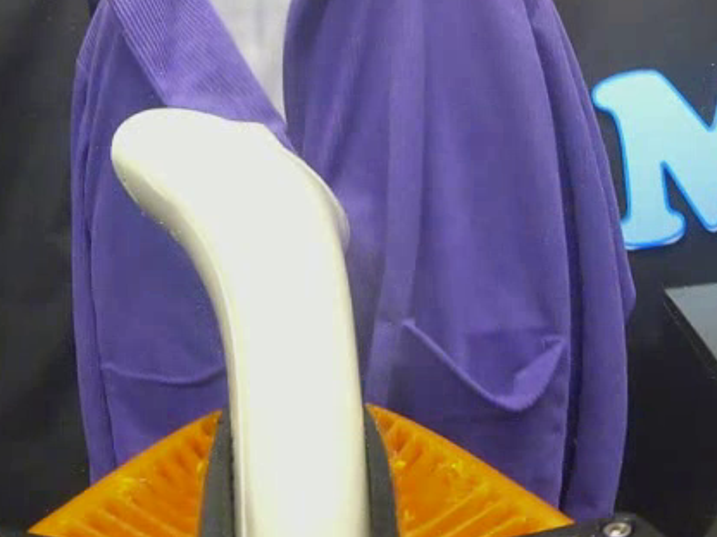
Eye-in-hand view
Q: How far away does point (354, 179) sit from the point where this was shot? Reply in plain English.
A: In camera coordinates, point (354, 179) has a depth of 317 mm.
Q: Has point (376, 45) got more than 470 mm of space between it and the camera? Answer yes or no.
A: no
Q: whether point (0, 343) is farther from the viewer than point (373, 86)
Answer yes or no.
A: yes
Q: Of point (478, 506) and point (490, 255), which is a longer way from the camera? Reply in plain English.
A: Checking point (478, 506) against point (490, 255), the farther from the camera turns out to be point (490, 255).
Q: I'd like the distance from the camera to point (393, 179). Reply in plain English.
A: The photo places point (393, 179) at a depth of 303 mm.
